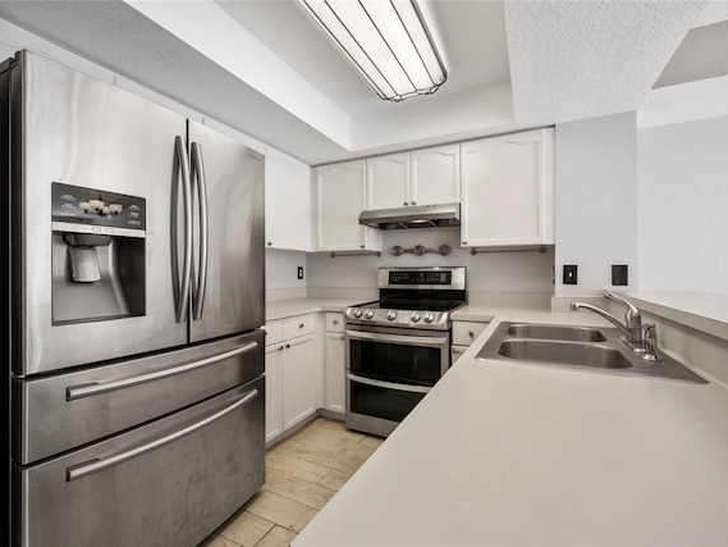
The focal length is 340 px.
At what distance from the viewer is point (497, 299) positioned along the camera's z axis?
2.62m

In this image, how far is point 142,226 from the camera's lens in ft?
4.05

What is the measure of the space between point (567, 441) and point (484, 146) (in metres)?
2.19

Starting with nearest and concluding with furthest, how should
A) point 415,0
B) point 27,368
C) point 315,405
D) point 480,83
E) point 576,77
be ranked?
point 27,368 → point 415,0 → point 576,77 → point 480,83 → point 315,405

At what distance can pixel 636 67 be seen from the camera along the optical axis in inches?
59.0

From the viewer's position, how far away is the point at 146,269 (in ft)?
4.08

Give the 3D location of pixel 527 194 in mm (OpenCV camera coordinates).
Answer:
(1097, -529, 2250)

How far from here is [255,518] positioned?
165 cm

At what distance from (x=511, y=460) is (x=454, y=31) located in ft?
6.42

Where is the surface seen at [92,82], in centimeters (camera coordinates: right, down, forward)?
(-85, -60, 111)

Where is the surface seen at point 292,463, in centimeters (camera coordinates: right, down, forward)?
(-43, 115, 210)

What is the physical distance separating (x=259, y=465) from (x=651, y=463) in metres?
1.69

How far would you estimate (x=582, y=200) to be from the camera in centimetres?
211

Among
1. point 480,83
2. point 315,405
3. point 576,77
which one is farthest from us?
point 315,405

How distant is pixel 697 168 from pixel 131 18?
119 inches

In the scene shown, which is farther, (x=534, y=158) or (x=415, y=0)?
(x=534, y=158)

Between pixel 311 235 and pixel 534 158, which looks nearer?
pixel 534 158

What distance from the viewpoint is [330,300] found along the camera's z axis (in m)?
3.04

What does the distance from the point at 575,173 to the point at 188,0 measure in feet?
7.29

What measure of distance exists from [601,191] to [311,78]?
1.94 meters

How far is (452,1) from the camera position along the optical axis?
5.06 feet

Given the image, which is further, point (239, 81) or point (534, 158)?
point (534, 158)

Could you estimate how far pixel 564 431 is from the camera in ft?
2.02
